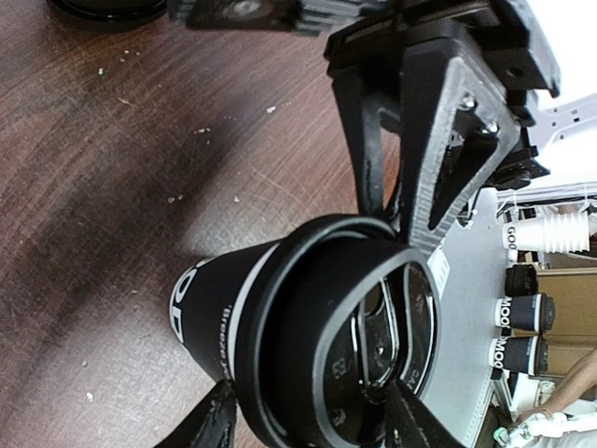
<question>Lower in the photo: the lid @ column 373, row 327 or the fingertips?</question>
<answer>In the photo, the fingertips appear lower than the lid @ column 373, row 327.</answer>
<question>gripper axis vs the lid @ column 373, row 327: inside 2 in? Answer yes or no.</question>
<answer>Yes.</answer>
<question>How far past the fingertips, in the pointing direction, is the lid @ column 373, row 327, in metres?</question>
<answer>About 0.014 m along the axis.</answer>
